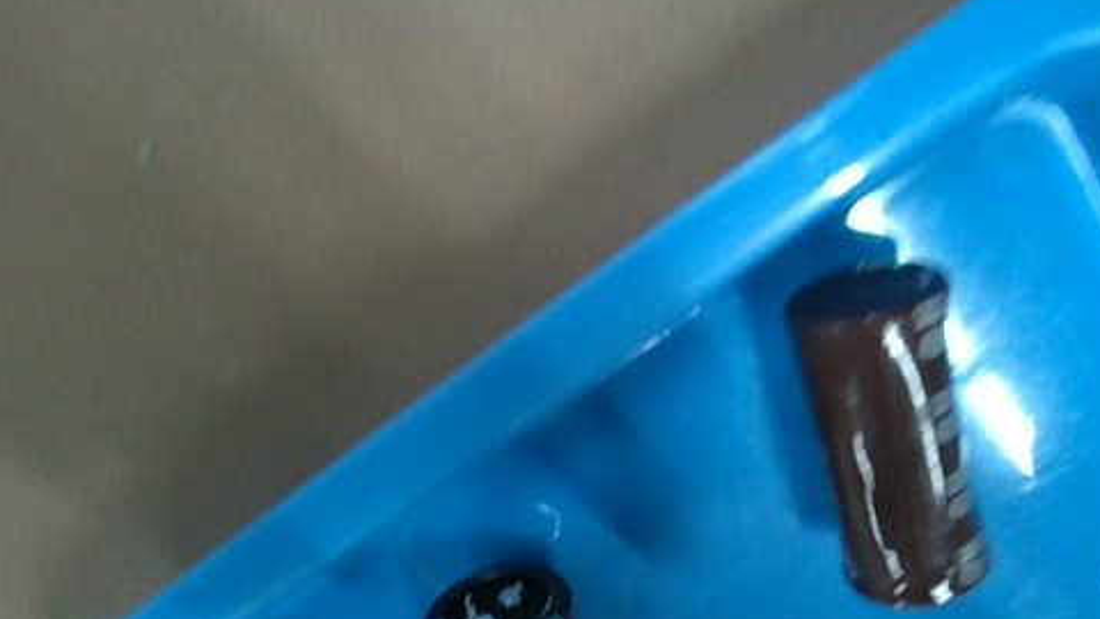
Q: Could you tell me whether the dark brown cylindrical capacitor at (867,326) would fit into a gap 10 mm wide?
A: nope
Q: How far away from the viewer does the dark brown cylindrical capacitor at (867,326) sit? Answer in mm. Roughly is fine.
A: 146
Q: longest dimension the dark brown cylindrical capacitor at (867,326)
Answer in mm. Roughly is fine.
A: 65
